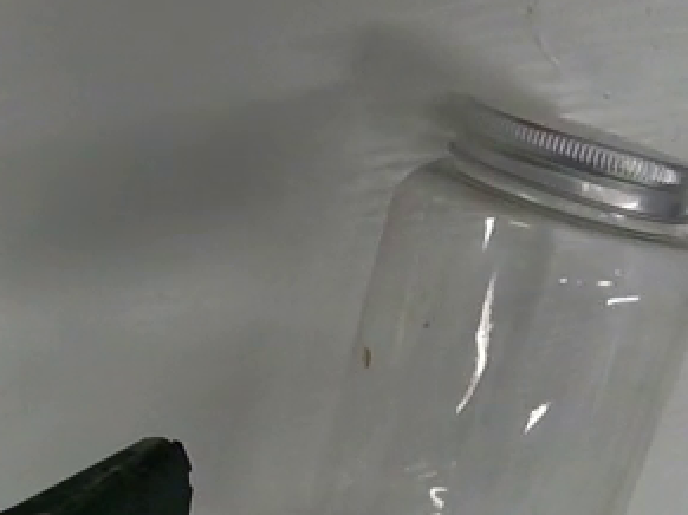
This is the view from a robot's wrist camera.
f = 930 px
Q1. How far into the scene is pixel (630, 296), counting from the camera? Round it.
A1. It's 25 cm away.

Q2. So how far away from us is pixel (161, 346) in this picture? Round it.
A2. Somewhere near 22 cm.

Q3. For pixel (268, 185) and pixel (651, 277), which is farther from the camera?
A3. The farther one is pixel (651, 277).

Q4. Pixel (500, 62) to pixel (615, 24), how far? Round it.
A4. About 3 cm.

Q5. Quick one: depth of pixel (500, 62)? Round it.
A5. About 22 cm.

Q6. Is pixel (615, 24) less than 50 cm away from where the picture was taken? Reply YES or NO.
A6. YES

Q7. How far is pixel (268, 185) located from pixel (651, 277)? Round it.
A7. Around 11 cm, point to point.

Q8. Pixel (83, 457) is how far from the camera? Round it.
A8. 23 cm.

